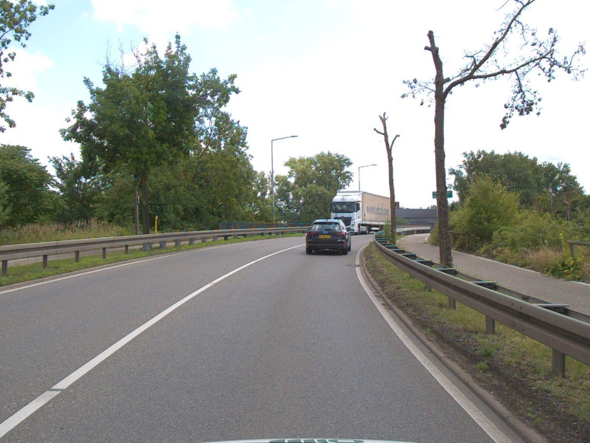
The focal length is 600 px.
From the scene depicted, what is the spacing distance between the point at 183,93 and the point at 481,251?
13.3 m

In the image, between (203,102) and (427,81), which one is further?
(203,102)

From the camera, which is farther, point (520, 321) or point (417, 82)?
point (417, 82)

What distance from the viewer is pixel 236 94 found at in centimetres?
2482

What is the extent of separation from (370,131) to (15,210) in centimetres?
1956

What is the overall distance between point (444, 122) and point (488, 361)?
7.72 m

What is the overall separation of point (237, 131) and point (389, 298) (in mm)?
33574

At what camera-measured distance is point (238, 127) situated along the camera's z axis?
48.6 m

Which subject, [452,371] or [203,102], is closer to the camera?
[452,371]

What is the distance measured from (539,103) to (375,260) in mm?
8470

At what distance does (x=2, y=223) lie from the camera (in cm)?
2643

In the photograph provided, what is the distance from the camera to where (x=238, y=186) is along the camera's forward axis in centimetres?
4626

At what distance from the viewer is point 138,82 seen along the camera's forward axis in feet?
79.2

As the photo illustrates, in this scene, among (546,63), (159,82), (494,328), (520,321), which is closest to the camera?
(520,321)

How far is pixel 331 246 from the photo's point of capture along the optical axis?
2420 cm

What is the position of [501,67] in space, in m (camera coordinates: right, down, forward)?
(4.11, -2.92, 11.91)

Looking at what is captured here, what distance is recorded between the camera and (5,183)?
29641 mm

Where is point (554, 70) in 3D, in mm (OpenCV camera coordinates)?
(5377, -2983, 12440)

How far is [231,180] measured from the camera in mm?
45655

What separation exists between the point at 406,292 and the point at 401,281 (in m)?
1.50

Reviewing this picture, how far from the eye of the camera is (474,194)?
23.0 meters

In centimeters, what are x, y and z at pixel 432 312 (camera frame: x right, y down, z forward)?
(209, 133, 912)

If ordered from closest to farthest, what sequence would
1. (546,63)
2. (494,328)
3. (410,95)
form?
1. (494,328)
2. (546,63)
3. (410,95)
